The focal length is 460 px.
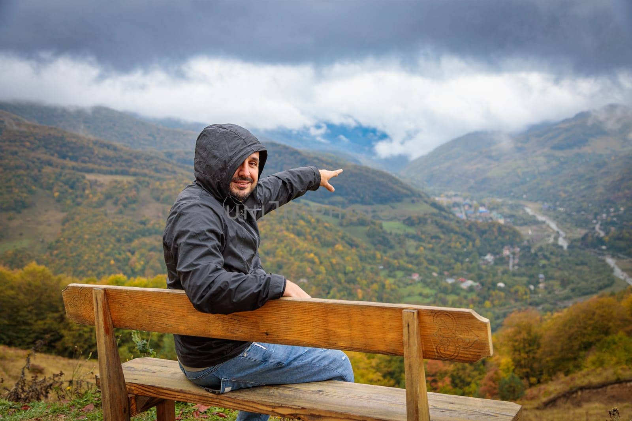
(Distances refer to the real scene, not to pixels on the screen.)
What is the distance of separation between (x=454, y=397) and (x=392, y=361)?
3510 centimetres

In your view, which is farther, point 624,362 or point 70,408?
point 624,362

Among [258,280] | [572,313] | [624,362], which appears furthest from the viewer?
[572,313]

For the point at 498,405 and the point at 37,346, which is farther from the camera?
the point at 37,346

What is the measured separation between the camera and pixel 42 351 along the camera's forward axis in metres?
33.7

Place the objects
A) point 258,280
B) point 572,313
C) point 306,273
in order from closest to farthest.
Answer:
point 258,280 < point 572,313 < point 306,273

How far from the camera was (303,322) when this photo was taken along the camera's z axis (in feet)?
6.44

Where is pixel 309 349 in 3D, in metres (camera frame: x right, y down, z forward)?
(-0.04, 0.77, 2.57)

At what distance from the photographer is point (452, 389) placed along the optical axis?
37.1m

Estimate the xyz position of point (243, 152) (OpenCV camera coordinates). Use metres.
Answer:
(-0.40, -0.32, 2.54)

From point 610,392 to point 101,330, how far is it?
33.3 meters

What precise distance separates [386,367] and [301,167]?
36089mm

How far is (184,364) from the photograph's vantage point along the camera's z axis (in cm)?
254

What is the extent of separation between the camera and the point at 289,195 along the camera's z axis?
11.4 ft

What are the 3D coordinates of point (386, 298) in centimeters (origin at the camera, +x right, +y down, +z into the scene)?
(1208, 1494, 7894)

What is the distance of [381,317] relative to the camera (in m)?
1.80

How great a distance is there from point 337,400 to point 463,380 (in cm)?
4171

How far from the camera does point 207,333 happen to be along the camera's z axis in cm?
220

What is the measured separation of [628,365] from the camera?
108ft

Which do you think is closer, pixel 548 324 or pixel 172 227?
pixel 172 227

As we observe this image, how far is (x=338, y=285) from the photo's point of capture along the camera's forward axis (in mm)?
78312

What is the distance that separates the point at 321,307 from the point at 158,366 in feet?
5.68

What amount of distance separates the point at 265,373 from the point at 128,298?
0.82 m
